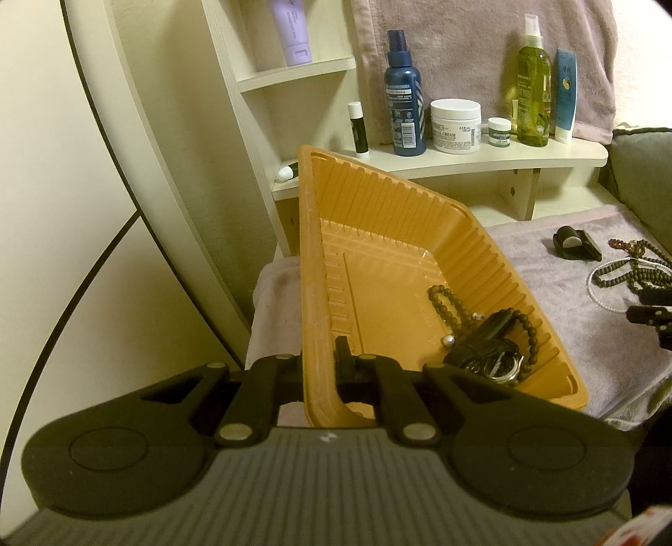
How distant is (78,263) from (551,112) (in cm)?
67.7

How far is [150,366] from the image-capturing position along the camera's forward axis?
41.6 centimetres

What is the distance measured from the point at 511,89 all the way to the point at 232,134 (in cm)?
40.5

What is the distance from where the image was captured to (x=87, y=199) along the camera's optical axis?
0.32 metres

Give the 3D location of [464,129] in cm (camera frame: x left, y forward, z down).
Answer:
(-16.4, 32.0, -16.5)

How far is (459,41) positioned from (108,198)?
1.721 feet

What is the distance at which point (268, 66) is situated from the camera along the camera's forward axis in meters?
0.32

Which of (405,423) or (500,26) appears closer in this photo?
(405,423)

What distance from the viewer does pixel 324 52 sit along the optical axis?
331 mm

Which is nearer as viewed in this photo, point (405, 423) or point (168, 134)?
point (405, 423)

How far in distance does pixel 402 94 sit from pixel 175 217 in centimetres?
37.3

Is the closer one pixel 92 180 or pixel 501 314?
pixel 501 314

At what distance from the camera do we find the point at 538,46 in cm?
25.2

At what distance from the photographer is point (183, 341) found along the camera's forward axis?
0.51 metres

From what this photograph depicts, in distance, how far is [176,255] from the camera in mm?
494

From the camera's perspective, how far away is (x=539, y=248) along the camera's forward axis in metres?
0.37

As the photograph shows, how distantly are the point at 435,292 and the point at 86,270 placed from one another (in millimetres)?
423

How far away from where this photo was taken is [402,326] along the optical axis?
251 mm

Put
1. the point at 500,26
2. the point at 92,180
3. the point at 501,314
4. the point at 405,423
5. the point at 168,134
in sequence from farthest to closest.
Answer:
the point at 168,134
the point at 92,180
the point at 500,26
the point at 501,314
the point at 405,423

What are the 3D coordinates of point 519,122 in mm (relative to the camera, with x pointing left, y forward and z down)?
(-261, 330, -198)

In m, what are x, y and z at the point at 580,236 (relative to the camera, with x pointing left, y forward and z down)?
(-0.329, 0.305, -0.041)

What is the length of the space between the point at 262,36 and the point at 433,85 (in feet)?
0.74

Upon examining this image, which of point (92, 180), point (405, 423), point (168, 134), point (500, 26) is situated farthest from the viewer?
point (168, 134)
